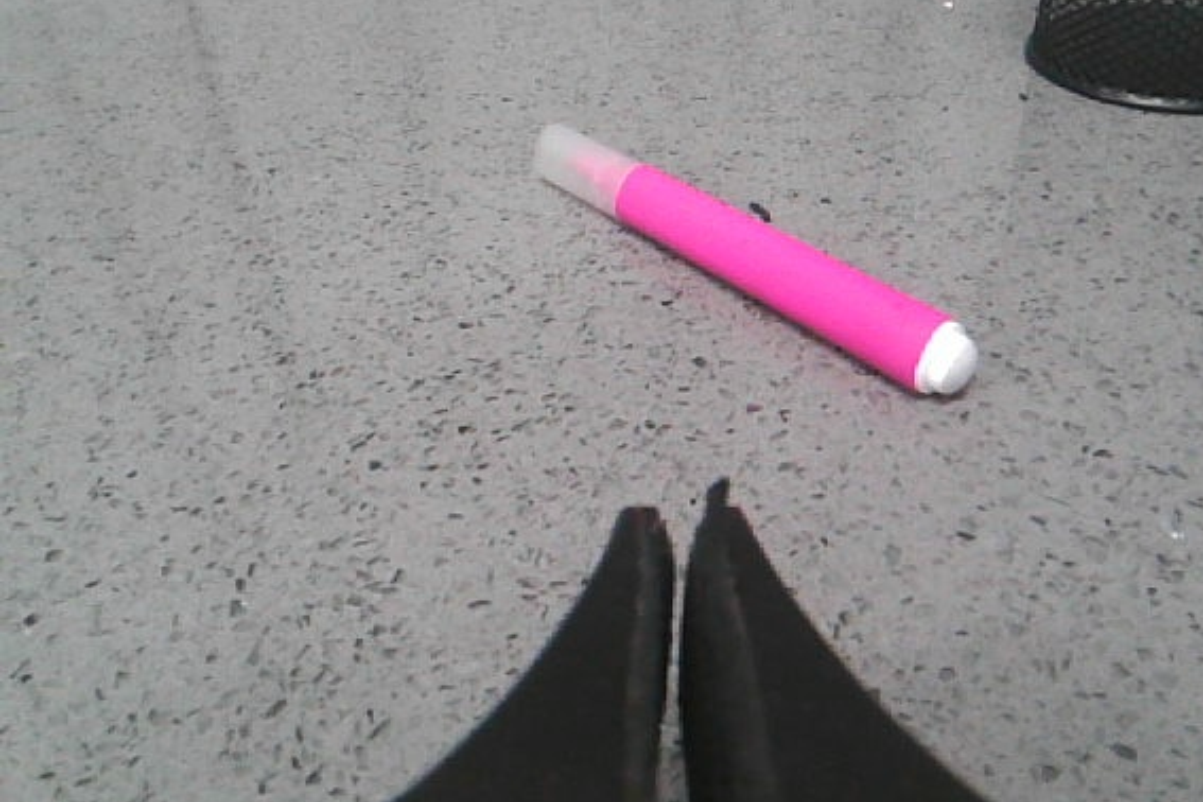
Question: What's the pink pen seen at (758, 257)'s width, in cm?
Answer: 1.6

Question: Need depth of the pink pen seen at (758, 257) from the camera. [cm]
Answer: 22.7

